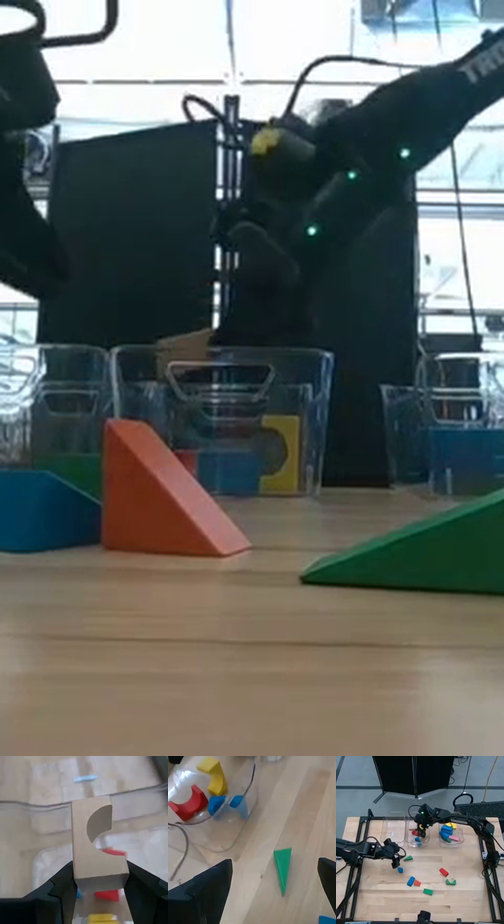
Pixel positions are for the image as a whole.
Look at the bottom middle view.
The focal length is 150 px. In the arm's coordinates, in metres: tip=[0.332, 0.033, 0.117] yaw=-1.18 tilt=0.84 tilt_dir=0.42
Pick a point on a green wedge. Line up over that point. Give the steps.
Green wedge: at (282, 870)
Where the gripper would land: (270, 895)
Gap right in the picture ≈ 0.017 m
Gap up in the picture ≈ 0.028 m
Picture right, in the arm's axes = (cos(yaw), sin(yaw)) = (cos(-1.18), sin(-1.18)) = (0.381, -0.925)
Picture up, in the arm's axes = (-sin(yaw), cos(yaw)) = (0.925, 0.381)
Move = gap right × picture right + gap up × picture up = 0.017 × (0.381, -0.925) + 0.028 × (0.925, 0.381) = (0.032, -0.005) m
Goal = tip + move = (0.332, 0.033) + (0.032, -0.005) = (0.364, 0.028) m
Length of the move = √(0.032² + (-0.005)²) = 0.032 m
Lined up before the move (within 0.02 m)? 0.032 ≥ 0.02, so no
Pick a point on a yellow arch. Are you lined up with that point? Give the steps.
Yellow arch: at (214, 779)
Where the gripper would land: (270, 895)
Gap right in the picture ≈ -0.099 m
Gap up in the picture ≈ 0.202 m
Picture right, in the arm's axes = (cos(yaw), sin(yaw)) = (cos(-1.18), sin(-1.18)) = (0.381, -0.925)
Picture up, in the arm's axes = (-sin(yaw), cos(yaw)) = (0.925, 0.381)
Move = gap right × picture right + gap up × picture up = -0.099 × (0.381, -0.925) + 0.202 × (0.925, 0.381) = (0.149, 0.169) m
Goal = tip + move = (0.332, 0.033) + (0.149, 0.169) = (0.481, 0.202) m
Length of the move = √(0.149² + 0.169²) = 0.225 m
Lined up (within 0.02 m)? 0.225 ≥ 0.02, so no
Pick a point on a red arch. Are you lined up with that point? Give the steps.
Red arch: at (186, 802)
Where the gripper would land: (270, 895)
Gap right in the picture ≈ -0.153 m
Gap up in the picture ≈ 0.162 m
Picture right, in the arm's axes = (cos(yaw), sin(yaw)) = (cos(-1.18), sin(-1.18)) = (0.381, -0.925)
Picture up, in the arm's axes = (-sin(yaw), cos(yaw)) = (0.925, 0.381)
Move = gap right × picture right + gap up × picture up = -0.153 × (0.381, -0.925) + 0.162 × (0.925, 0.381) = (0.092, 0.203) m
Goal = tip + move = (0.332, 0.033) + (0.092, 0.203) = (0.424, 0.236) m
Length of the move = √(0.092² + 0.203²) = 0.223 m
Lined up (within 0.02 m)? 0.223 ≥ 0.02, so no
